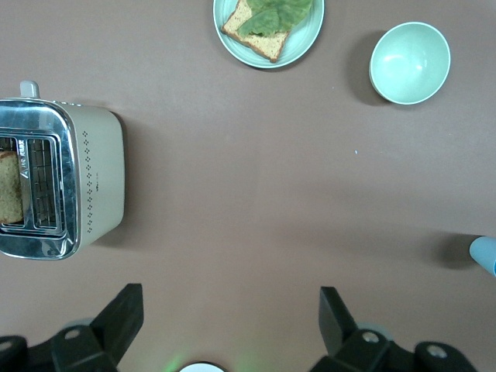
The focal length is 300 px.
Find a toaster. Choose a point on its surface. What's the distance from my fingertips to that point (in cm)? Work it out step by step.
Where the fingertips would meet: pixel (231, 302), depth ≈ 16.4 cm
Toaster: pixel (67, 145), depth ≈ 43.8 cm
Ahead = object depth - fingertip depth = 43.8 - 16.4 = 27.4 cm
Right of the fingertips ≈ -25.8 cm
Down from the fingertips ≈ -12.7 cm
Total distance = √(ahead² + right² + down²) = √(27.4² + (-25.8)² + (-12.7)²) = 39.7 cm
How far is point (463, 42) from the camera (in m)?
0.551
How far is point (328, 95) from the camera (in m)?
0.578
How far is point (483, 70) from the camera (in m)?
0.558
